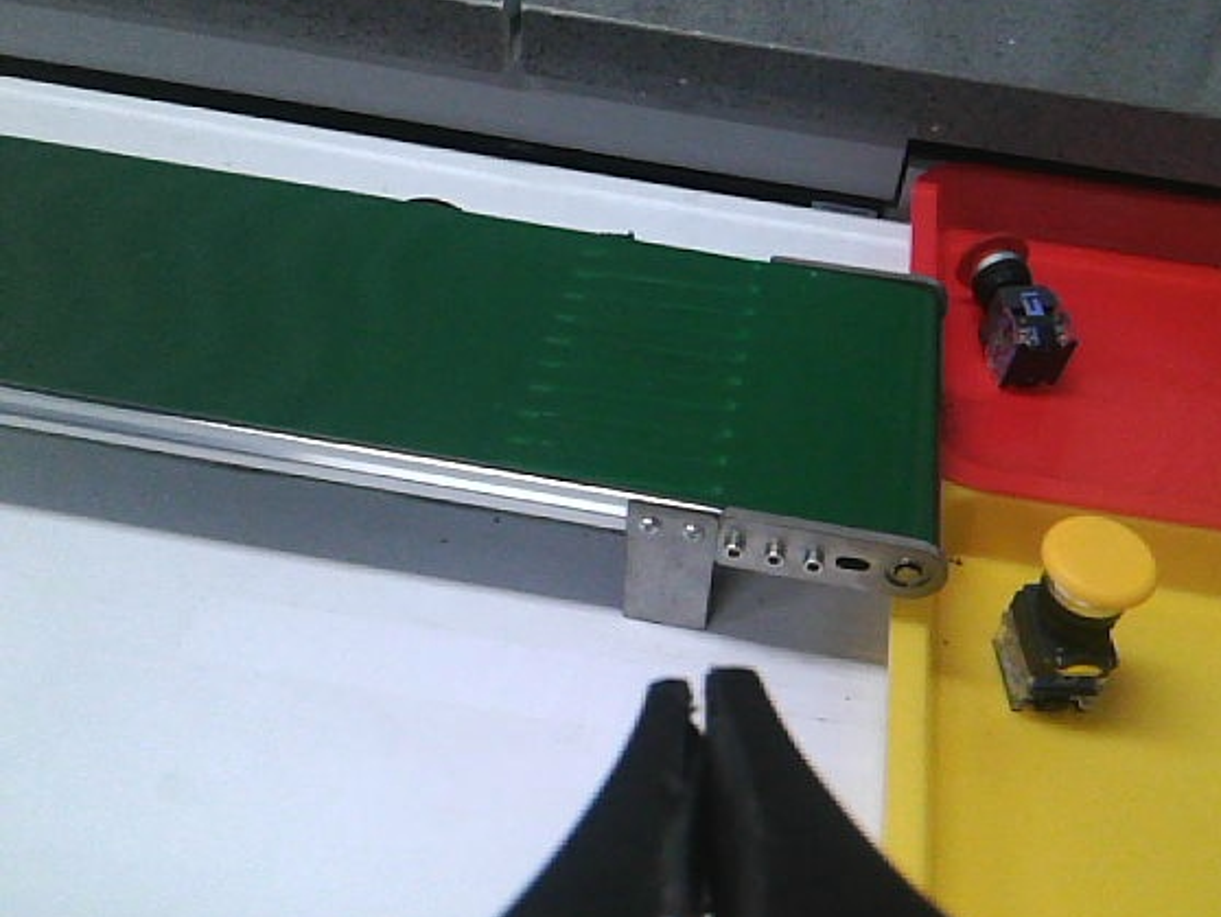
What gripper opening do I need for the yellow button at pixel 1101,567 in millimetres? Reply in plain English. Answer: roughly 35 mm
How far apart, point to point, are the yellow-capped btn at pixel 1053,644 and the yellow tray at pixel 1173,850 in millimetres? Reply in plain English. Answer: Best guess: 79 mm.
Set the gripper width for the yellow-capped btn at pixel 1053,644: how wide is it in millimetres? Reply in plain English. Answer: The yellow-capped btn at pixel 1053,644: about 38 mm.
Compute the depth of the yellow button at pixel 1101,567 in camera coordinates. In millimetres, please. Reply in plain English. Answer: 358 mm from the camera.
Tell me how far into the scene the yellow tray sits, measured from the camera. In millimetres, please. Reply in plain English. Answer: 372 mm, roughly.
How far away from the viewer does the yellow-capped btn at pixel 1053,644 sit in millimetres? Reply in plain English. Answer: Estimated at 380 mm.
